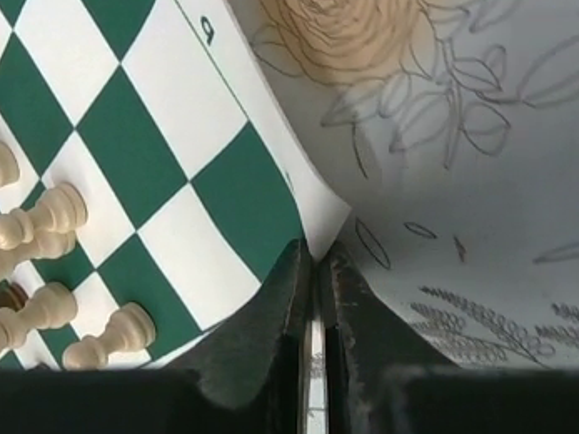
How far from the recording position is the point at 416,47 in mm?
118

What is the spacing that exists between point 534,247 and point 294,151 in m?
0.05

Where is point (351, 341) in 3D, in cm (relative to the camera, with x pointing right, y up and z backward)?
(0.9, -1.7, -9.0)

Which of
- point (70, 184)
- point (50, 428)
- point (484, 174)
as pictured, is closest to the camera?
point (50, 428)

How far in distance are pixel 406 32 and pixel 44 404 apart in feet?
0.33

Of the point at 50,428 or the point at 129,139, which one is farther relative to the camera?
the point at 129,139

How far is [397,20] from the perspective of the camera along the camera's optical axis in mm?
119

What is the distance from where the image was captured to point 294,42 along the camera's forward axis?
0.14 meters

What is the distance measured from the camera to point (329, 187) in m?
0.14

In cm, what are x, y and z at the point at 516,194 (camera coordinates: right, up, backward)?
(4.1, 0.4, -11.7)

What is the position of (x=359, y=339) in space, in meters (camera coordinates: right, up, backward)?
(0.010, -0.017, -0.091)

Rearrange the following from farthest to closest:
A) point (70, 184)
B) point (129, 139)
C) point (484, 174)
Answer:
point (70, 184), point (129, 139), point (484, 174)

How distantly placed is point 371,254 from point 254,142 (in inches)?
1.46

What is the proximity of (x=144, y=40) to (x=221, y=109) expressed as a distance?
0.095 ft

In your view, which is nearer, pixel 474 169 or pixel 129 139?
pixel 474 169

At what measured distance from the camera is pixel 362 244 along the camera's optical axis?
14.6cm

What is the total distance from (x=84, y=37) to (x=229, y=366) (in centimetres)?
12.9

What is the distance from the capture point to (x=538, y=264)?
120 mm

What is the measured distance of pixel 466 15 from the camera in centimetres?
11.0

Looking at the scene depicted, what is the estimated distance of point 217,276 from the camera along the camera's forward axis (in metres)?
0.18

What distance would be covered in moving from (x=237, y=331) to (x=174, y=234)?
96mm

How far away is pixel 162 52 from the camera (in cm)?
16.0

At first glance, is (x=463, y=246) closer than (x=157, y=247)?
Yes
